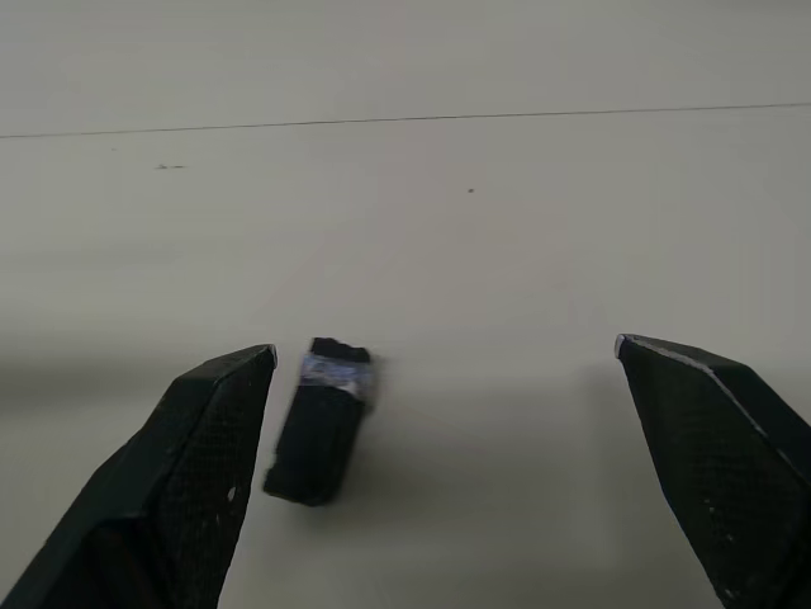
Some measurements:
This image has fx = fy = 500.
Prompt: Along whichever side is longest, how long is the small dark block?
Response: 0.04 metres

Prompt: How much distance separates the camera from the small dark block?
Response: 0.11 metres

